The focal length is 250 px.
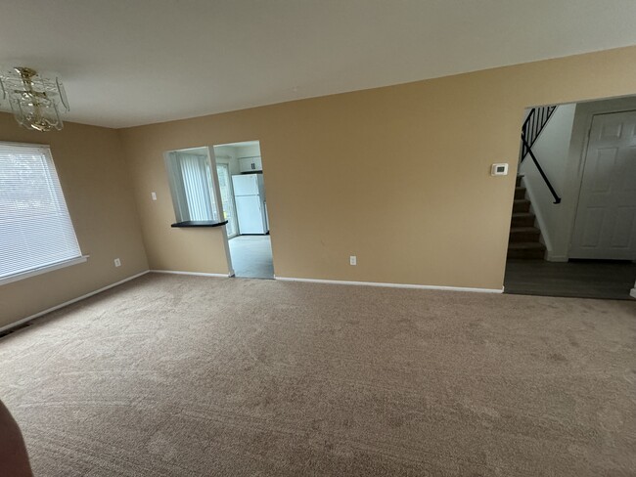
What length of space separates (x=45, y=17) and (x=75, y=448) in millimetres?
2412

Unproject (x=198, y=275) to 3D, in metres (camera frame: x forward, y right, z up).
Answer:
(4.13, -1.98, -0.60)

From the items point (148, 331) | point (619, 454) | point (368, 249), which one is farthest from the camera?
point (368, 249)

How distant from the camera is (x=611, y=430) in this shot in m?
1.35

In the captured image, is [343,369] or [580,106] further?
[580,106]

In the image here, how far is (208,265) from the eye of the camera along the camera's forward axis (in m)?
4.03

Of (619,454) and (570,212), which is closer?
(619,454)

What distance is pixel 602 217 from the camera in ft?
11.6

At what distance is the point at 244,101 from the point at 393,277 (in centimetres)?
283

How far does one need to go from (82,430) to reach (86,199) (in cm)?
316

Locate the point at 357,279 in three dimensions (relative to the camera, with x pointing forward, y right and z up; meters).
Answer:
(3.37, 0.53, -0.55)

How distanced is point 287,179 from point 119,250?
9.73ft

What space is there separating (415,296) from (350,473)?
6.64 feet

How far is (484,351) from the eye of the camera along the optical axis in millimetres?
1987

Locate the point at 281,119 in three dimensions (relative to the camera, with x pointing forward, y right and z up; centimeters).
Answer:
(314, -46, 149)

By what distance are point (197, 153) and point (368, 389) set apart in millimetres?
4441

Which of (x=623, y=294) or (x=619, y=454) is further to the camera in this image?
(x=623, y=294)

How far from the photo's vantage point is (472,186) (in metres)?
2.73

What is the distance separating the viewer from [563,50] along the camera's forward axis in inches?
83.0

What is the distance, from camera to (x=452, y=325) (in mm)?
2338

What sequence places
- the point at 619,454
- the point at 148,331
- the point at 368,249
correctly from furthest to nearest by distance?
the point at 368,249 > the point at 148,331 > the point at 619,454

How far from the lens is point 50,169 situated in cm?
314

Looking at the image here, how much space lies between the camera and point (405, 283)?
3.20m
